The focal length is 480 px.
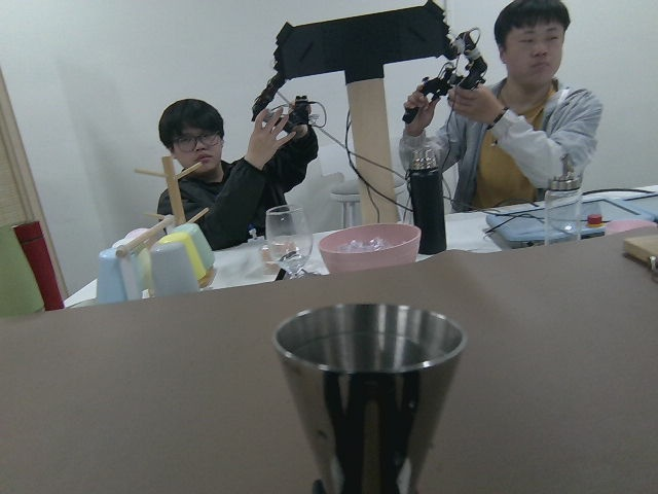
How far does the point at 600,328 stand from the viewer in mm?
454

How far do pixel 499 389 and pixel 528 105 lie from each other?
1374mm

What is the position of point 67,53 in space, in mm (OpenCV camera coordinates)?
(-1291, -969, 2345)

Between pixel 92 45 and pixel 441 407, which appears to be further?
pixel 92 45

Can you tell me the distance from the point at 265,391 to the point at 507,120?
1.086m

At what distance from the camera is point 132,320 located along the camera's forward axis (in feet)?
2.140

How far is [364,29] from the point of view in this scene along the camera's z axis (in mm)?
1168

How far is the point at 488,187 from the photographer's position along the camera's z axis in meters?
1.625

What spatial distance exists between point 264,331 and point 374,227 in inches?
19.35

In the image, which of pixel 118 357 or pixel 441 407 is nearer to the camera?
pixel 441 407

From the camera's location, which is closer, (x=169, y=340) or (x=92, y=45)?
(x=169, y=340)

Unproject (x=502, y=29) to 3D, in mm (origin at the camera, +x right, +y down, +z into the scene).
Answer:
(514, -656, 1422)

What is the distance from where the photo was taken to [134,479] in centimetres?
35.0

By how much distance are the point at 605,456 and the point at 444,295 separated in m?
0.289

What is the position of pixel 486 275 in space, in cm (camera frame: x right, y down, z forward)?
(20.5, 3.3, 62.5)

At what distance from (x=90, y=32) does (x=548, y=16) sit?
2074 millimetres

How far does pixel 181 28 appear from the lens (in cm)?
233.9

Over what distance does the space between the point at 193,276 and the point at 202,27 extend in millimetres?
1943

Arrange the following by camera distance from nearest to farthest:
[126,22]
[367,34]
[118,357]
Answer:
[118,357] → [367,34] → [126,22]

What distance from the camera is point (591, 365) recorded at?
40.1 cm

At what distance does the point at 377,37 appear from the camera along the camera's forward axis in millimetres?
1173

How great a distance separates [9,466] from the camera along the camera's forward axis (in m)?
0.383

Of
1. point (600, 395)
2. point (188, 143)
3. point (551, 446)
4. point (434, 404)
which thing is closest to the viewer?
point (434, 404)
